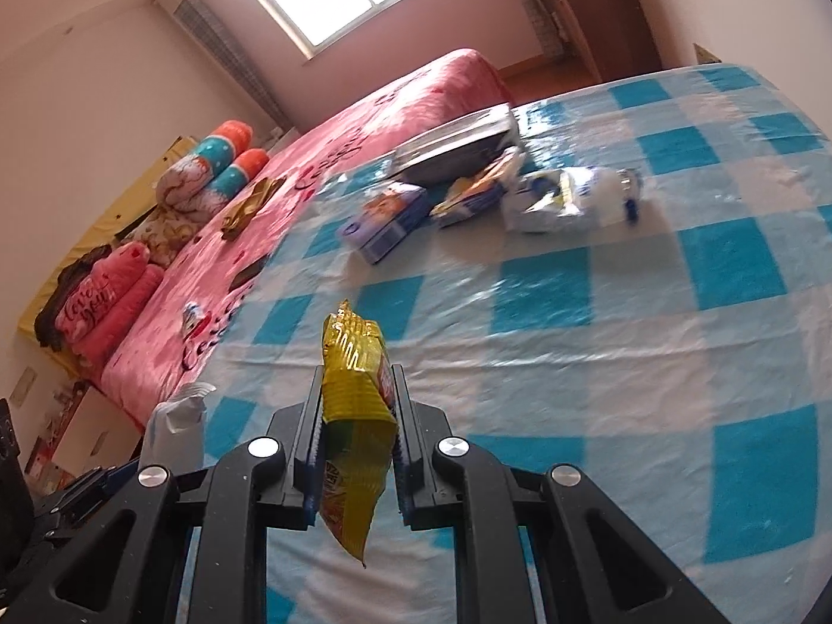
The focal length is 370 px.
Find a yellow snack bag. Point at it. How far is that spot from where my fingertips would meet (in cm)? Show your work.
Where the fingertips would meet: at (368, 386), depth: about 12.9 cm
Yellow snack bag: at (356, 381), depth: about 9.3 cm
Forward = object depth - fingertip depth = 9.3 - 12.9 = -3.6 cm
Right of the fingertips: about -0.3 cm
Down from the fingertips: about -1.2 cm
Total distance = sqrt(forward^2 + right^2 + down^2) = sqrt((-3.6)^2 + (-0.3)^2 + (-1.2)^2) = 3.8 cm
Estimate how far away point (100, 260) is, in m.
1.56
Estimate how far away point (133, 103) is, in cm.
217.6
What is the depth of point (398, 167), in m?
0.34
